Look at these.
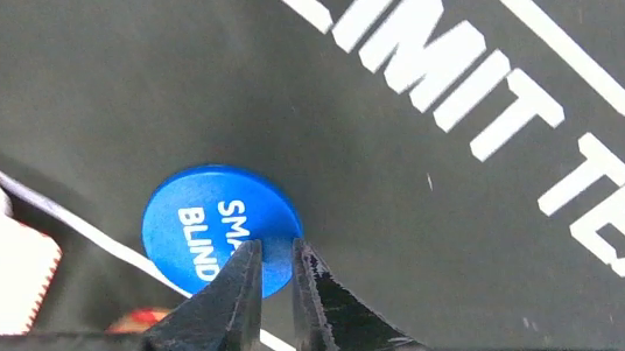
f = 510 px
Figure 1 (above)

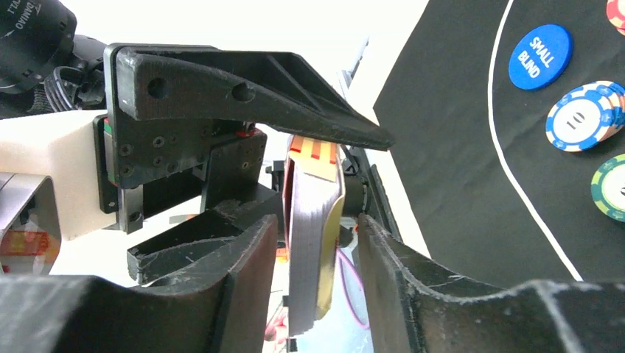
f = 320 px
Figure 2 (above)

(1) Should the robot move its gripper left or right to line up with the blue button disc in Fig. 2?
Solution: right
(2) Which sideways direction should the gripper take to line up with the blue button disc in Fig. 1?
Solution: left
